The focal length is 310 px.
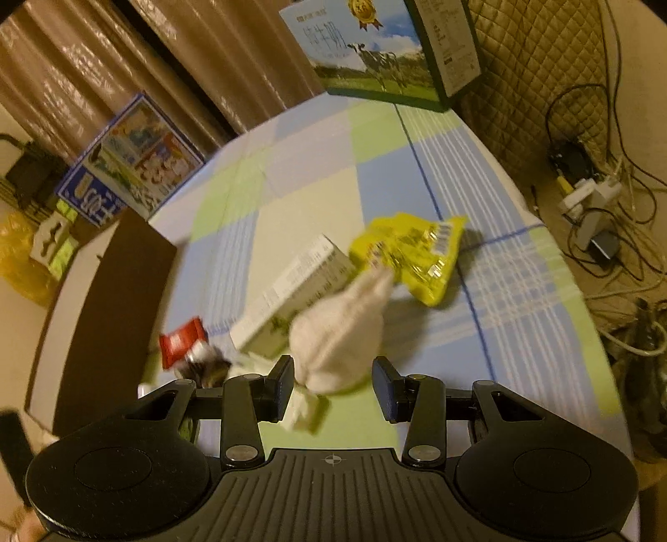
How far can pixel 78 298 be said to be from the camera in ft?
1.54

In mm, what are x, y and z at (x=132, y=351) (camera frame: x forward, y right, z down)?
(360, -277, 88)

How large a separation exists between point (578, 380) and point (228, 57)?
1.61 m

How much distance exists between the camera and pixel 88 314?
302mm

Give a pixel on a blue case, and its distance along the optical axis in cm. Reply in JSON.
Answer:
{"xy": [129, 166], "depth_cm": 50.5}

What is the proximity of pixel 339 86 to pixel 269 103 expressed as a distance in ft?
3.50

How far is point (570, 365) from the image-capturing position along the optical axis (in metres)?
0.17

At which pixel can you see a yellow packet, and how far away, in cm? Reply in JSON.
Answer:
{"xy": [412, 254], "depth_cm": 25.5}

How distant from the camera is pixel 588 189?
45.2 cm

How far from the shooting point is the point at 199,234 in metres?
0.46

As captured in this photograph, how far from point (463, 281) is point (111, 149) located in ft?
2.13

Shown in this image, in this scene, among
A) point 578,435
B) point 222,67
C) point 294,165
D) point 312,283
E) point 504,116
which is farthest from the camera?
point 222,67

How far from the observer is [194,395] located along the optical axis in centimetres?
8.3

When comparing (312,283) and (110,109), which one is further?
(110,109)

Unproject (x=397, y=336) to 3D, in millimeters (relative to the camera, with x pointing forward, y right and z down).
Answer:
(246, 52, 39)

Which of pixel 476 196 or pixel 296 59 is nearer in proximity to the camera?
pixel 476 196

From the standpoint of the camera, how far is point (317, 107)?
509mm

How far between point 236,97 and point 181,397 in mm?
1589

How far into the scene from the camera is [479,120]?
1.636 feet
